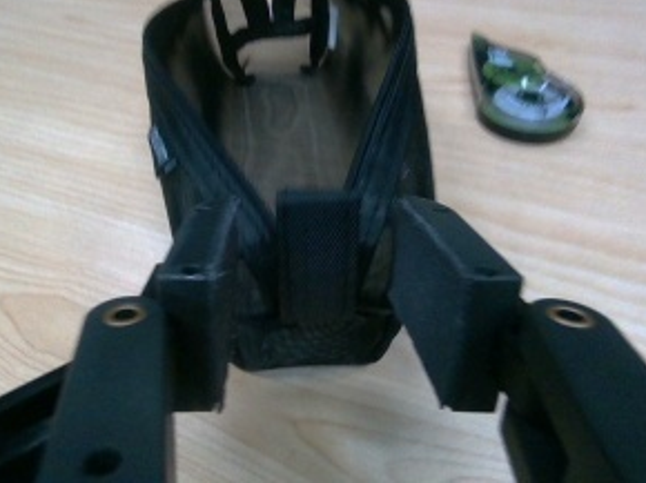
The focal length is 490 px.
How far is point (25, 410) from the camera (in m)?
0.065
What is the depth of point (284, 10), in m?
0.266
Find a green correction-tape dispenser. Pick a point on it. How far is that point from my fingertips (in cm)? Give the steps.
Where the fingertips would meet: pixel (307, 243), depth ≈ 11.2 cm
Green correction-tape dispenser: pixel (531, 105), depth ≈ 24.0 cm
Forward = object depth - fingertip depth = 24.0 - 11.2 = 12.8 cm
Right of the fingertips ≈ 12.2 cm
Down from the fingertips ≈ -6.1 cm
Distance = sqrt(forward^2 + right^2 + down^2) = sqrt(12.8^2 + 12.2^2 + (-6.1)^2) = 18.7 cm
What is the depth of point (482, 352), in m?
0.075
